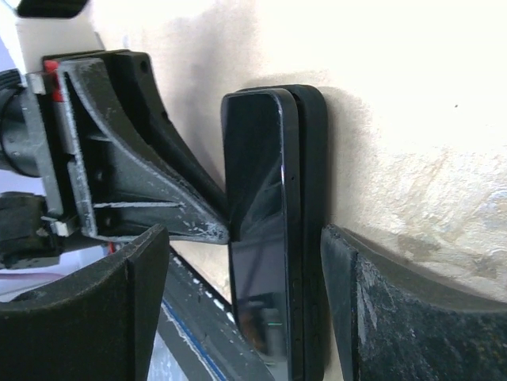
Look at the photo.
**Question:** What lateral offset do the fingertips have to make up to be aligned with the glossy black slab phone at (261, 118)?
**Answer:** right 0.7 cm

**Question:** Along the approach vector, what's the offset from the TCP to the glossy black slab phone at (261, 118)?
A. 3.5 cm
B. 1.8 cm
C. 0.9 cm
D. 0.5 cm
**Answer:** A.

